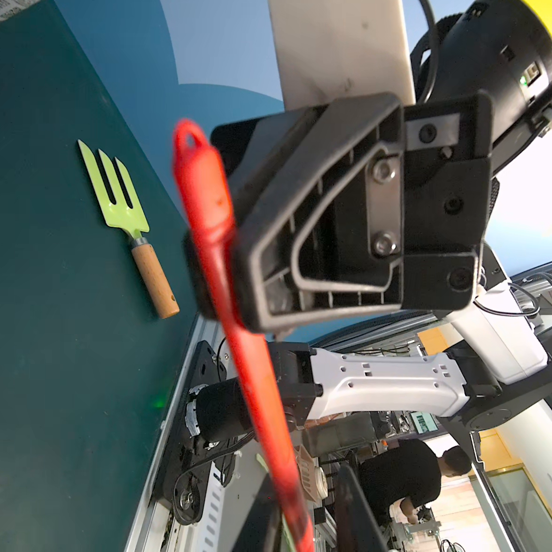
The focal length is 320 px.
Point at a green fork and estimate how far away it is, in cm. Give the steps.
Pixel: (123, 212)
Edge pixels: (98, 150), (163, 318)
Apparent span = sqrt((163 - 98)^2 + (318 - 150)^2) = 180 px
True span: about 18.4 cm
Depth = focal length * true span / apparent span = 320 * 18.4 / 180 = 32.7 cm
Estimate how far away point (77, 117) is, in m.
0.326
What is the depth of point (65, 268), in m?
0.259
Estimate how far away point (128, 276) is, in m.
0.331
